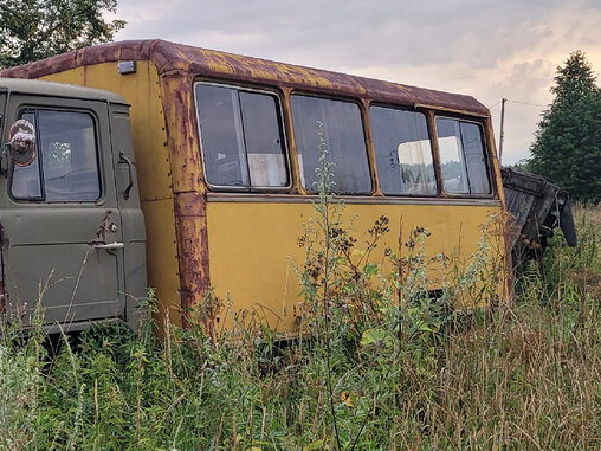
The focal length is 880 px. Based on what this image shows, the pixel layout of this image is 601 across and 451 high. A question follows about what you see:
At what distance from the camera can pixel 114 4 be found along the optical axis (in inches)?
1079

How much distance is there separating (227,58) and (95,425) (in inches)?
140

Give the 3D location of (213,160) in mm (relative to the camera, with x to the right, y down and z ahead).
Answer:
(-610, -454, 6116)

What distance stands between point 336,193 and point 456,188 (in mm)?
2481

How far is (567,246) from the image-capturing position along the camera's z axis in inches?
497

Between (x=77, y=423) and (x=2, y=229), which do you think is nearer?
(x=77, y=423)

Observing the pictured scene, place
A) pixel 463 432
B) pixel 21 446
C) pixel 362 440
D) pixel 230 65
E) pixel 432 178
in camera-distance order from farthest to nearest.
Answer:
1. pixel 432 178
2. pixel 230 65
3. pixel 463 432
4. pixel 362 440
5. pixel 21 446

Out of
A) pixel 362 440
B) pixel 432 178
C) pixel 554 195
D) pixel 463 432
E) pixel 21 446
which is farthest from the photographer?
pixel 554 195

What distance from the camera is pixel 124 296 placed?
5.57m

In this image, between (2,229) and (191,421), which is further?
(2,229)

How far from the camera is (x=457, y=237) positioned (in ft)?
28.8

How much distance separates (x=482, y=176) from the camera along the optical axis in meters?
9.59

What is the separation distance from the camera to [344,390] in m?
4.02

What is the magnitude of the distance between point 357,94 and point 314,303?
3722 millimetres

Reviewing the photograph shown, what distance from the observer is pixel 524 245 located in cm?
1143

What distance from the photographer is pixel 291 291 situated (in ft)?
21.5

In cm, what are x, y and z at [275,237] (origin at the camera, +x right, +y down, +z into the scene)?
(-19, 9, 649)

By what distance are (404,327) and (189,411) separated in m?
1.07

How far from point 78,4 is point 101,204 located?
22.9m

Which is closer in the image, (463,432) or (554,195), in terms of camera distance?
(463,432)

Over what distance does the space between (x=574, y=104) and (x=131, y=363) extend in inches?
1660

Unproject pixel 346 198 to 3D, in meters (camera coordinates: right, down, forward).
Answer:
(0.34, -0.21, 7.03)

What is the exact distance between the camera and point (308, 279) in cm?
450
